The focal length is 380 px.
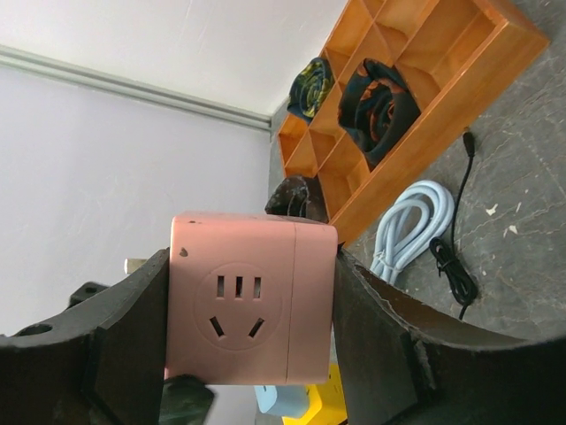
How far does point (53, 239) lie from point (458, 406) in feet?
2.524

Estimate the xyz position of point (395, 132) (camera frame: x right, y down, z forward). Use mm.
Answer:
(103, -74, 360)

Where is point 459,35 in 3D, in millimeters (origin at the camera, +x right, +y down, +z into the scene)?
(171, -172, 383)

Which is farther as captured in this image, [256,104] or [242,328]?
[256,104]

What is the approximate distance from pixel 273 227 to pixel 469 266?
264 mm

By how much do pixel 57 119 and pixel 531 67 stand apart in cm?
77.7

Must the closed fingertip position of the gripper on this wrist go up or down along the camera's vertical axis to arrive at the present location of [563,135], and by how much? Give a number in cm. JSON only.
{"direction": "up", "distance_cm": 7.3}

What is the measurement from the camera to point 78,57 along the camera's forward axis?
73.6cm

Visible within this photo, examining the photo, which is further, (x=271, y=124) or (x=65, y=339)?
(x=271, y=124)

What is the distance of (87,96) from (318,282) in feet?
2.652

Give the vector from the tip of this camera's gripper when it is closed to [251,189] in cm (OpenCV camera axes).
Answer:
(-6.3, -7.1, 73.4)

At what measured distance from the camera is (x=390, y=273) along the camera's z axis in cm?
39.3

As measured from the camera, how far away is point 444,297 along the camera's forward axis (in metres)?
0.354

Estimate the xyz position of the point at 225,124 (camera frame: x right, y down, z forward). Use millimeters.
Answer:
(-137, -207, 893)

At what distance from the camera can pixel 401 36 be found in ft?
1.455

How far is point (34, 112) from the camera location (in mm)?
719

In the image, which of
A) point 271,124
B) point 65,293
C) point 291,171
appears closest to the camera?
point 291,171

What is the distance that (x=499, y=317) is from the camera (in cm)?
30.5

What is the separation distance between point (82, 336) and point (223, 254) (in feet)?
0.212

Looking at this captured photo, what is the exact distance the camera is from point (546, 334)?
27.3cm

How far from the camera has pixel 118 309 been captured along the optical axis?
3.39 inches

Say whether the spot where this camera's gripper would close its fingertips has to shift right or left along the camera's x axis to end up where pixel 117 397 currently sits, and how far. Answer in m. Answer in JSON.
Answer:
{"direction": "left", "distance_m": 0.026}

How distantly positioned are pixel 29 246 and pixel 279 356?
0.700 metres

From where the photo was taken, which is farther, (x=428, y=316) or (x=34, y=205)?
(x=34, y=205)

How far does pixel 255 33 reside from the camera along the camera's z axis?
0.662m

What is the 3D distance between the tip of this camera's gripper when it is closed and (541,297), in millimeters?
237

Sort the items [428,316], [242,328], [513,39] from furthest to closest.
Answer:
[513,39]
[242,328]
[428,316]
